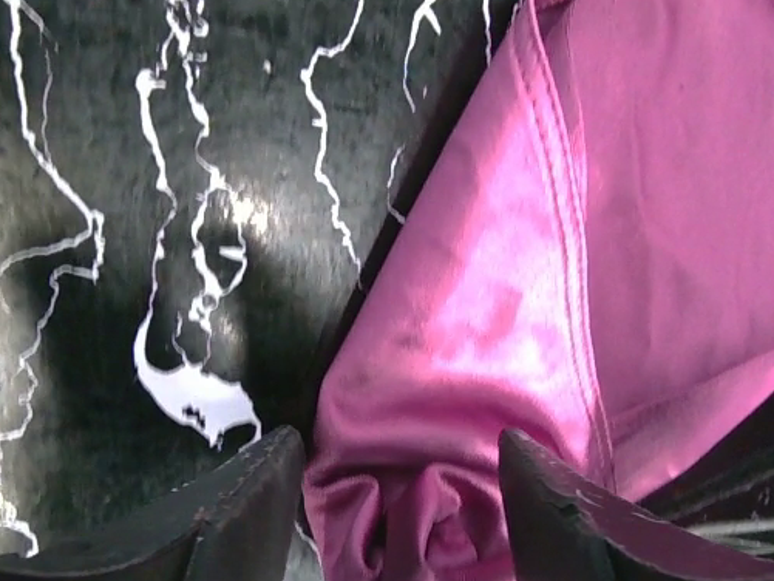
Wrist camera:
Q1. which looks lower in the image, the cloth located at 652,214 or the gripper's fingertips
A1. the gripper's fingertips

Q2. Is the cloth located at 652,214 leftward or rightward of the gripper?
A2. right

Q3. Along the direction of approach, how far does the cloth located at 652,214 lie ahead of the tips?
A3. 2.9 inches

